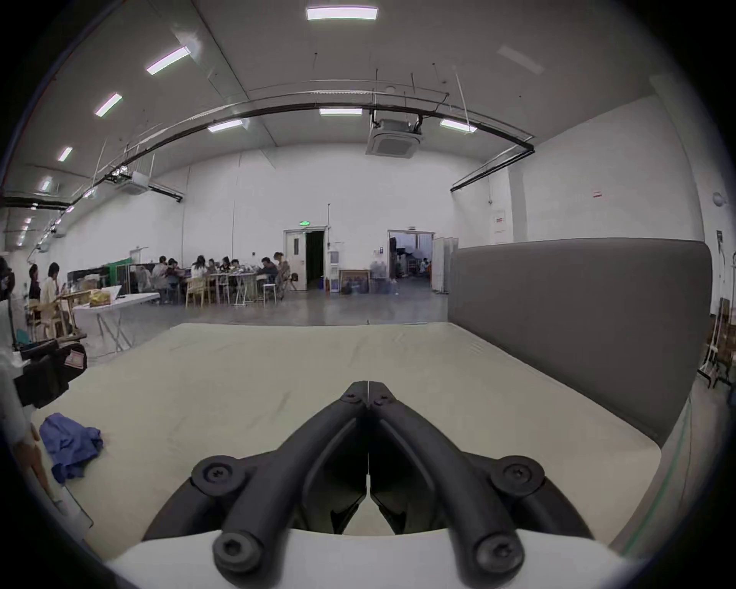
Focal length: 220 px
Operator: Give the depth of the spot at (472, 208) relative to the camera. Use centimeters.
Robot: 762.0 cm
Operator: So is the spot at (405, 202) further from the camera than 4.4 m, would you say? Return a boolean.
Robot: true
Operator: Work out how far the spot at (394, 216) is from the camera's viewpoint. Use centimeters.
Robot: 737.4 cm
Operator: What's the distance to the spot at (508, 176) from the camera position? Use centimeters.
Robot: 623.3 cm
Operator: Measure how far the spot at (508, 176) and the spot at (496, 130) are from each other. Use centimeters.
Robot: 414.0 cm
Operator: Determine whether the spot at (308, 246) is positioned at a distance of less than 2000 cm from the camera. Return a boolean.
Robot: true
